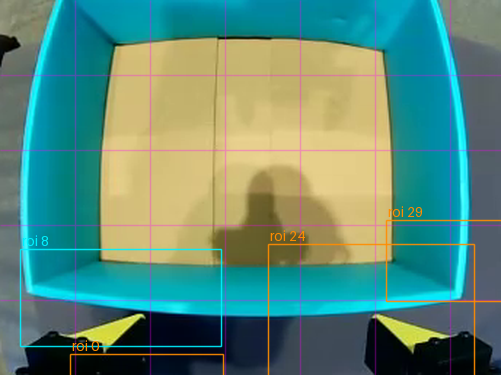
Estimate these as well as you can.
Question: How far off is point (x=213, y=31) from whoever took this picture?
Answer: Estimated at 34.1 centimeters.

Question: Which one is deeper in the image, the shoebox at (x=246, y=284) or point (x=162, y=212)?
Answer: Probably point (x=162, y=212).

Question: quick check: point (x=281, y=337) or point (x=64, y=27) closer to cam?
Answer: Point (x=64, y=27) is the nearer one.

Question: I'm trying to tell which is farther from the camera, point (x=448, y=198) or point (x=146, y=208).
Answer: Point (x=146, y=208) is the farther one.

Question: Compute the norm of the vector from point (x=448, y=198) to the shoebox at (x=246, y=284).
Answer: Around 19.2 centimeters, point to point.

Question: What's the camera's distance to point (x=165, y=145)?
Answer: That's 34.8 centimeters.

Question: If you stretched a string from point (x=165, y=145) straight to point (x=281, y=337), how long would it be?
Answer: Best guess: 26.6 centimeters.

